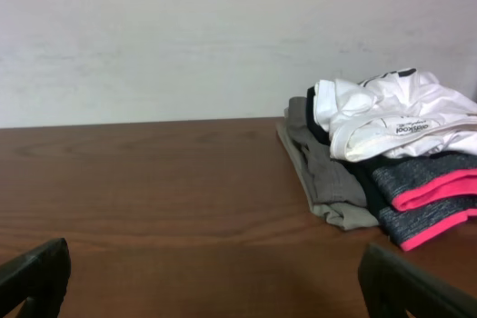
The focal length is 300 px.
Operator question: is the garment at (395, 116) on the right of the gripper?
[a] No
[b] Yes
b
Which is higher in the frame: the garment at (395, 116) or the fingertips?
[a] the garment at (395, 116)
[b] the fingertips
a
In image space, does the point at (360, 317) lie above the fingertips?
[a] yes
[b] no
b
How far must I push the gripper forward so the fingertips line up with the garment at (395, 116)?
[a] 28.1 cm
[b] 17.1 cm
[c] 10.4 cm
a
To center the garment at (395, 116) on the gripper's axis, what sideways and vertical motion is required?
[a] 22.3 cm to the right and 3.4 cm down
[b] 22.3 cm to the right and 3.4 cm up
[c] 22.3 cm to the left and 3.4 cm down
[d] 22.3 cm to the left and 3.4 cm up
a
